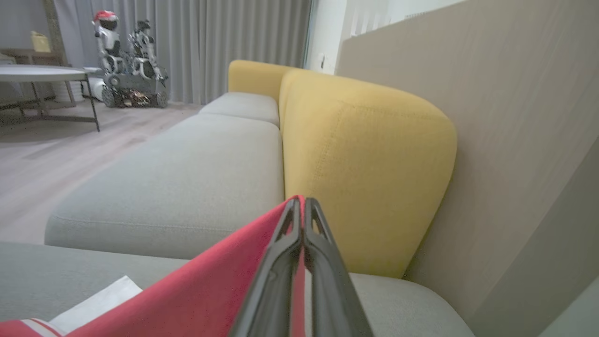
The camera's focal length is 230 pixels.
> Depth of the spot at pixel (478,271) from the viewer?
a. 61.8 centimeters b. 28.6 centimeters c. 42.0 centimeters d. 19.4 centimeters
c
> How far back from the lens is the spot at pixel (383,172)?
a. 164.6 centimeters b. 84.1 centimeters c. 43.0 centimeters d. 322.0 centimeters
c
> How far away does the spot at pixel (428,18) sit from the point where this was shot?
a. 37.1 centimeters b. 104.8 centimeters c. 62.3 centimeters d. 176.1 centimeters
c
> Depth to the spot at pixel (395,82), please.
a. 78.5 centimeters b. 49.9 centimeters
a
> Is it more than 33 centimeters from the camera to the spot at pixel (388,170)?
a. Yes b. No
a
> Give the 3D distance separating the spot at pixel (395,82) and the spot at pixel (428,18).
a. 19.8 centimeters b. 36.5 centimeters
a
